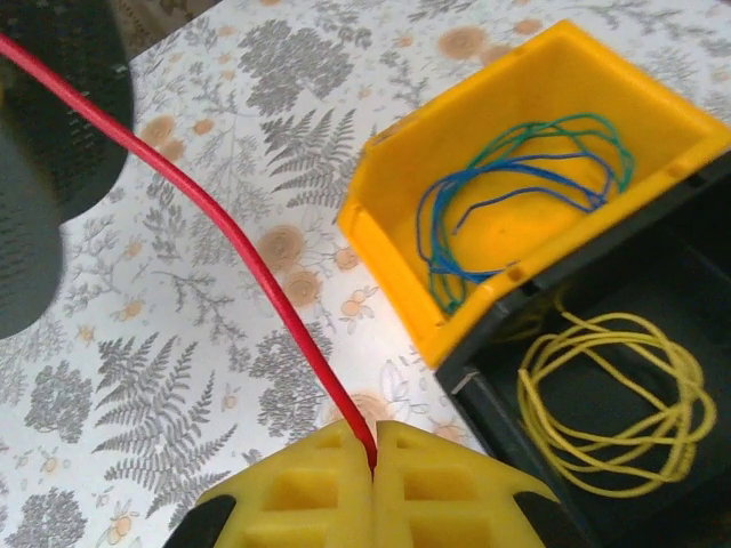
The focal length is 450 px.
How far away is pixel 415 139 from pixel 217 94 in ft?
0.898

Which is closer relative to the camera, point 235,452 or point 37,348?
point 235,452

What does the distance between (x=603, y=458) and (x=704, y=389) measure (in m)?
0.065

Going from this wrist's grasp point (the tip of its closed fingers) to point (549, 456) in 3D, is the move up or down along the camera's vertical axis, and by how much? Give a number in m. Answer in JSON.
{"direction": "down", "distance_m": 0.055}

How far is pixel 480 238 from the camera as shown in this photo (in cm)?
29.6

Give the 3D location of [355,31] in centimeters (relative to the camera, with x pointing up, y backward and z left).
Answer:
(23.5, -43.0, 1.3)

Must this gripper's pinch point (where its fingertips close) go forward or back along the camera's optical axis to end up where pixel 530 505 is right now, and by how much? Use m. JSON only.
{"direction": "back", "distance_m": 0.033}

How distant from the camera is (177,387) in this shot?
1.033 ft

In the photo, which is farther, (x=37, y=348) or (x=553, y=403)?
(x=37, y=348)

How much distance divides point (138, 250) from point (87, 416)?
0.138 meters

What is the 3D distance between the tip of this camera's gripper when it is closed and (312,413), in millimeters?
198

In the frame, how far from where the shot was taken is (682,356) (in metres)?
0.217

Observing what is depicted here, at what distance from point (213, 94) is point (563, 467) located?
440mm

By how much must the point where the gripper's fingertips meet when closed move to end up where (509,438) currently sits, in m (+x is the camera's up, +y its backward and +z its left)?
(-0.042, -0.115, -0.065)

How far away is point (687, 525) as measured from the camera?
7.20 inches

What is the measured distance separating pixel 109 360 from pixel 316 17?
0.380 m

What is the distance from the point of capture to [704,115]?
21.1cm

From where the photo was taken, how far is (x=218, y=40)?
0.486 meters

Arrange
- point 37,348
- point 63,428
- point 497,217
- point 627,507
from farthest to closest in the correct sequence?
1. point 37,348
2. point 63,428
3. point 497,217
4. point 627,507

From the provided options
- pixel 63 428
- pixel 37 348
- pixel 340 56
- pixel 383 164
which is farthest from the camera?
pixel 340 56

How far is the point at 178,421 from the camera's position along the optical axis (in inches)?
11.93

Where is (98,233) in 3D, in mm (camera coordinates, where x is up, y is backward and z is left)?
(37, -405, 247)

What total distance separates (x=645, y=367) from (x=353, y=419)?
0.217 metres

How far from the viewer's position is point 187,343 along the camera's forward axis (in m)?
0.328

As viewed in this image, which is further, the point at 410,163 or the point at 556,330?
the point at 410,163

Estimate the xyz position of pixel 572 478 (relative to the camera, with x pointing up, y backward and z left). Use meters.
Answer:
(-0.099, -0.212, -0.098)

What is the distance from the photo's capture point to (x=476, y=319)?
0.211 meters
